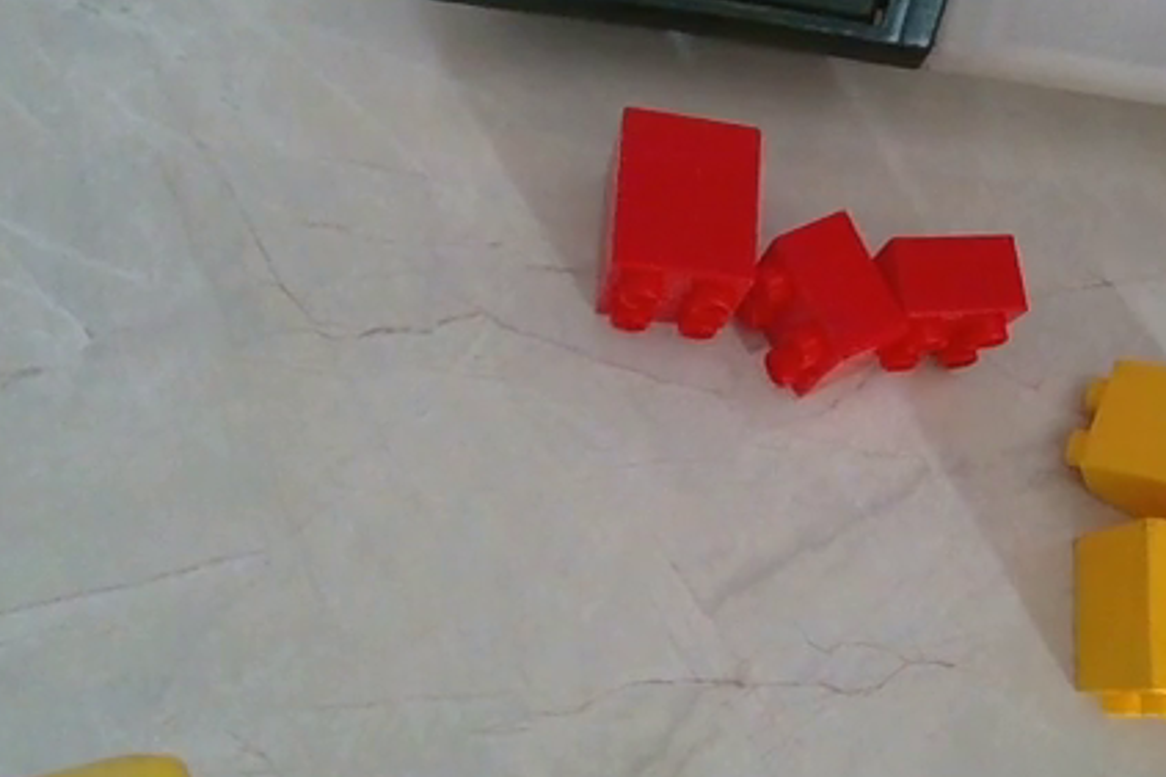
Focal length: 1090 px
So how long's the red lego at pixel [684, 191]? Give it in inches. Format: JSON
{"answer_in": 2}
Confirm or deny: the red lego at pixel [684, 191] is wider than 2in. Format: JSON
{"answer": false}
